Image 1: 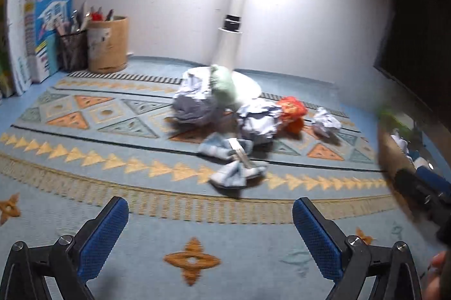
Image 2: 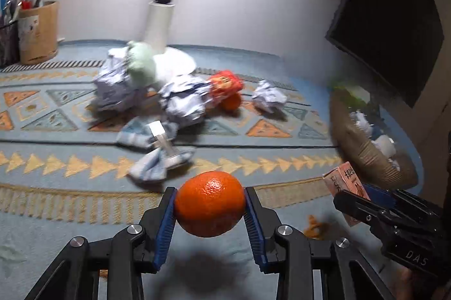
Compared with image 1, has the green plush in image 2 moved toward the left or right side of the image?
left
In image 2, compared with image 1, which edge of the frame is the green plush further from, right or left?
right
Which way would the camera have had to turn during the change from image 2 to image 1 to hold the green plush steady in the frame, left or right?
right
